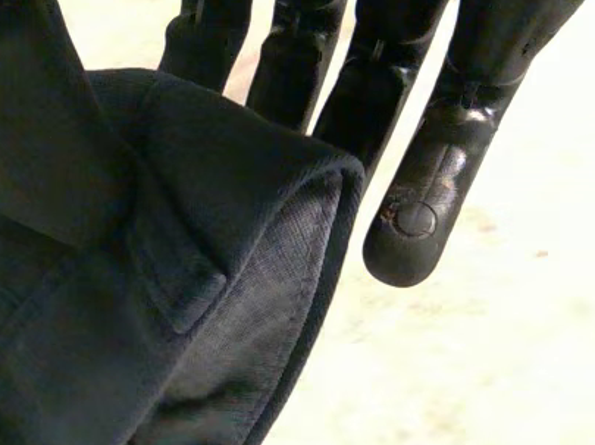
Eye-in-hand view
**I want to know how far pixel <326, 388> is from the camera.**
66 centimeters

**Tell me how far into the scene pixel <360, 329> sits, measured from the camera.**
67 centimeters

**Can you tell how far pixel <538, 196> is from the camera?**
68 centimeters

**Quick one: depth of pixel <497, 304>?**
67 centimeters

**How far does the camera sit from pixel <459, 241>?**
68 centimeters

**Not the pixel distance, the real one: how far is pixel <326, 388> from pixel <412, 294>?**
14 centimeters

**Estimate the distance between the camera and pixel <412, 294>.**
67 centimeters

